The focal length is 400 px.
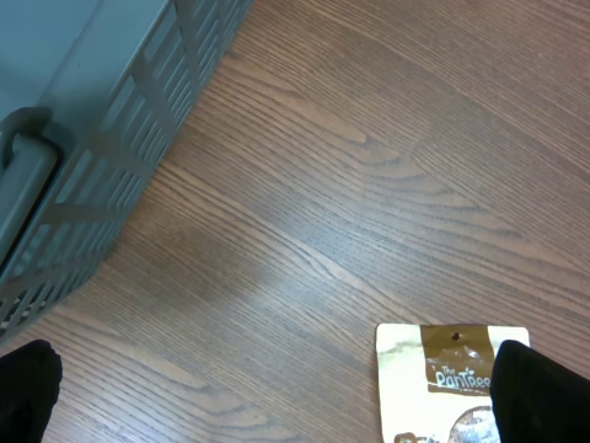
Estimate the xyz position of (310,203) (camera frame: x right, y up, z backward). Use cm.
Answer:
(1.4, 1.7, -39.0)

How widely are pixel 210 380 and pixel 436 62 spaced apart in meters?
0.385

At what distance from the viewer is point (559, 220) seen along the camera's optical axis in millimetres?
425

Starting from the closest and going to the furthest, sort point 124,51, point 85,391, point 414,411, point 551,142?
1. point 124,51
2. point 85,391
3. point 414,411
4. point 551,142

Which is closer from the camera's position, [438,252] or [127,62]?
[127,62]

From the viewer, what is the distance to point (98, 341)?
36.0cm

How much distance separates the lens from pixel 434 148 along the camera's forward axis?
1.341ft

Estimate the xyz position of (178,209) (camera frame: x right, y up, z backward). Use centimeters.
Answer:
(-11.0, 1.1, -37.2)

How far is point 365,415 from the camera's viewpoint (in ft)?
1.290

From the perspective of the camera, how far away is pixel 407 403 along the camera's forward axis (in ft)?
1.287

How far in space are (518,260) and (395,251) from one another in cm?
12.9

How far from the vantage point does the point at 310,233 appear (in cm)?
38.9

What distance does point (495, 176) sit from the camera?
417 millimetres

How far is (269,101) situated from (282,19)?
8.3cm

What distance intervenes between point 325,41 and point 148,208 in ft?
0.778

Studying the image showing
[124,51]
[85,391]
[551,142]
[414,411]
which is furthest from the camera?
[551,142]

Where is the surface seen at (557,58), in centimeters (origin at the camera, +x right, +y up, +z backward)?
(27.0, 16.8, -42.9)

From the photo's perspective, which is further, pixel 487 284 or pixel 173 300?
pixel 487 284

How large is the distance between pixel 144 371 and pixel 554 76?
506 mm

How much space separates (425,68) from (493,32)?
0.082 m

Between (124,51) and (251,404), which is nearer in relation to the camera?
(124,51)

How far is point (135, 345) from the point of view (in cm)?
36.5

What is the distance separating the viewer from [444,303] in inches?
16.01
